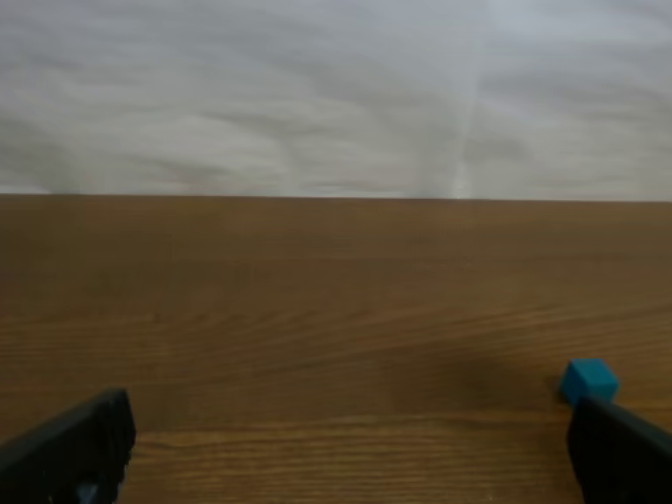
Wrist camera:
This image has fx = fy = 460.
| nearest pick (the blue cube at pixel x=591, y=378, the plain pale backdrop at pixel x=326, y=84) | blue cube |
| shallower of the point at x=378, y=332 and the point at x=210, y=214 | point at x=378, y=332 |
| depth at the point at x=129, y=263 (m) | 0.466 |
